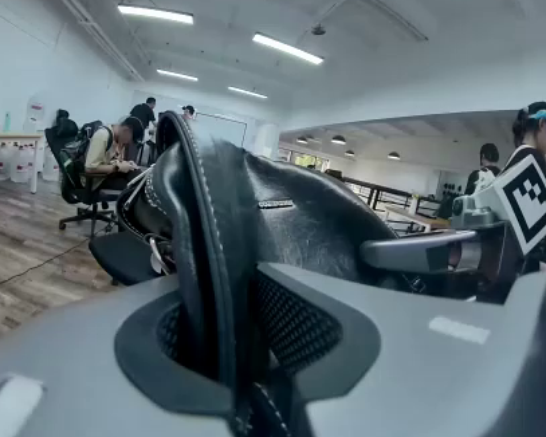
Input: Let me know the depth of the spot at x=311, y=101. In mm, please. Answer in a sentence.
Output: Seen from the camera, the spot at x=311, y=101 lies at a depth of 4465 millimetres.
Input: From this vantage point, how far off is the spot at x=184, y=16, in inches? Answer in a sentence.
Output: Relative to the camera, the spot at x=184, y=16 sits at a depth of 65 inches.
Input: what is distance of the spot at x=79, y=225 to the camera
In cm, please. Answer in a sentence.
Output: The distance from the camera to the spot at x=79, y=225 is 145 centimetres.
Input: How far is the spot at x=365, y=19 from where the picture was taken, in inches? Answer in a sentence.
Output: From the viewpoint of this photo, the spot at x=365, y=19 is 79 inches away.
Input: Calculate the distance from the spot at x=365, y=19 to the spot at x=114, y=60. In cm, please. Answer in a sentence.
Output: The spot at x=365, y=19 and the spot at x=114, y=60 are 520 centimetres apart.
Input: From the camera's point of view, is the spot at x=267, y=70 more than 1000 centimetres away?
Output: No
